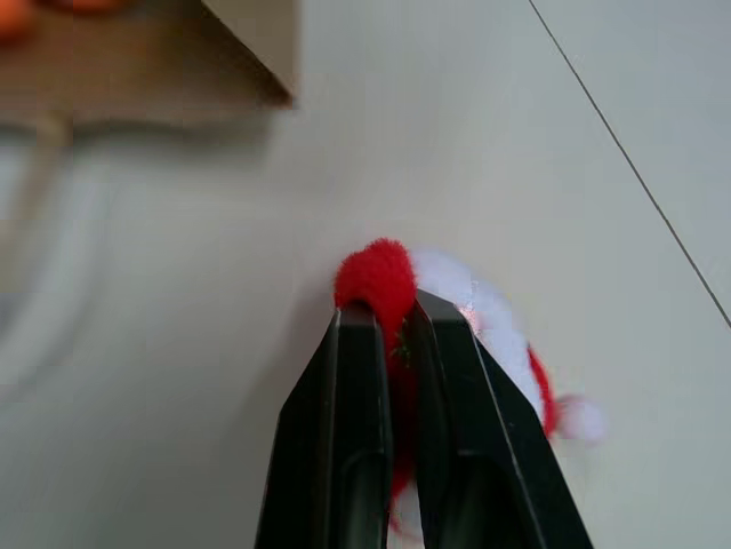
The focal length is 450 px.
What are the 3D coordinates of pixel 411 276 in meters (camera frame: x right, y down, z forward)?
(0.010, 0.001, 0.094)

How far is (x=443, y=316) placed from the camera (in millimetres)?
79

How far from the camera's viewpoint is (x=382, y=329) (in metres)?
0.081

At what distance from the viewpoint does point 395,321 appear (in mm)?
84

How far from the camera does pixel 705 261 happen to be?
0.663ft

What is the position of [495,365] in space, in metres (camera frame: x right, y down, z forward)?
(0.021, 0.015, 0.072)

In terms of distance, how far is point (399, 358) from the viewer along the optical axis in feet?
0.273

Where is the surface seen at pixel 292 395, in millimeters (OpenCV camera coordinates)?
(-10, 19, 68)

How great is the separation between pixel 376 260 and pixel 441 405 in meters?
0.039

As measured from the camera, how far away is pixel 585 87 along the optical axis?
0.779ft

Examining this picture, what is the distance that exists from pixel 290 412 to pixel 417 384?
0.023 meters

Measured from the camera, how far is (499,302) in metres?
0.125

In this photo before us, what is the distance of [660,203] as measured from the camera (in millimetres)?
215

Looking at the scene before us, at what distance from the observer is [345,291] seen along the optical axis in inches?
3.69
